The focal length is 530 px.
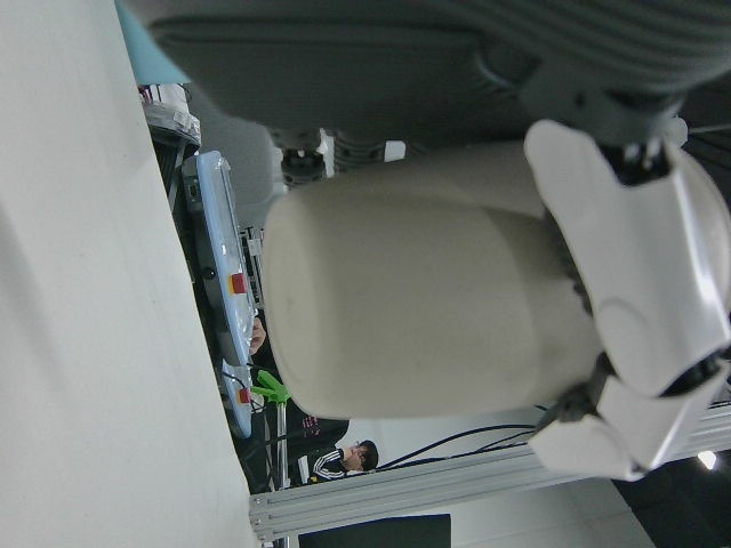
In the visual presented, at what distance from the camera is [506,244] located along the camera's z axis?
0.343ft

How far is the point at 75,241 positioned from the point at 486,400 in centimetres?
28.2

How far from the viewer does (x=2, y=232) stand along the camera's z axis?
23.6 centimetres

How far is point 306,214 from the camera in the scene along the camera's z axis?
0.372 ft

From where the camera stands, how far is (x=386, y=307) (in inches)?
4.12

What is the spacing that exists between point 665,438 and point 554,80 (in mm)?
60

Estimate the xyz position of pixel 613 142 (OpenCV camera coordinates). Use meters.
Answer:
(0.034, -0.018, 0.073)

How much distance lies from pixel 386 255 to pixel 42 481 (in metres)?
0.23

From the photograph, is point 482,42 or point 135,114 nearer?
point 482,42

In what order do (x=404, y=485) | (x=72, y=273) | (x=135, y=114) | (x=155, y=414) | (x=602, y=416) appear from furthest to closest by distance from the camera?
(x=404, y=485) > (x=135, y=114) > (x=155, y=414) > (x=72, y=273) > (x=602, y=416)

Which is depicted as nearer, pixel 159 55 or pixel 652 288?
pixel 652 288

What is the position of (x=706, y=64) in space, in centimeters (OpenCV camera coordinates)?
(4.1, -2.5, 6.4)

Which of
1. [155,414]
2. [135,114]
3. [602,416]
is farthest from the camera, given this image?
[135,114]

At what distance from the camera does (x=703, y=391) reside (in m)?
0.08

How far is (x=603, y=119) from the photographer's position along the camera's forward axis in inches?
2.78

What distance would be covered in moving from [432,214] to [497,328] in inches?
1.04

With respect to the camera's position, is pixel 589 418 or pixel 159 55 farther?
pixel 159 55

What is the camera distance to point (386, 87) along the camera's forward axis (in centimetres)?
8.7

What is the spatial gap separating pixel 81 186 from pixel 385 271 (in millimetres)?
292

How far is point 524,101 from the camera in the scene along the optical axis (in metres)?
0.08

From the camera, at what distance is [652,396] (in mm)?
85

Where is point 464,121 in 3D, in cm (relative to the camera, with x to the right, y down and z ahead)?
(1.8, -2.8, 10.0)

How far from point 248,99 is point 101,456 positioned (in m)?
0.28
